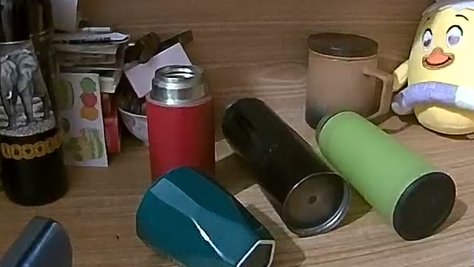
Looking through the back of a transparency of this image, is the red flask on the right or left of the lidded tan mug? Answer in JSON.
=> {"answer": "right"}
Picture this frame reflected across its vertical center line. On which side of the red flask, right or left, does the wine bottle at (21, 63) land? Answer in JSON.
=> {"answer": "right"}
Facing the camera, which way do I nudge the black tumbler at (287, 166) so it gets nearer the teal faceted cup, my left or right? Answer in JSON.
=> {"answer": "right"}
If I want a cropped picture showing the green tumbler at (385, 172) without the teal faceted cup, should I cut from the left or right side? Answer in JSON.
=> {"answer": "left"}
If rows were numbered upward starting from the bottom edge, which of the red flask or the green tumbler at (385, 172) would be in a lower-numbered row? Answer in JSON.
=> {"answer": "the green tumbler"}
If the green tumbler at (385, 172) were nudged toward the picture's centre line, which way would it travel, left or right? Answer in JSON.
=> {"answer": "left"}
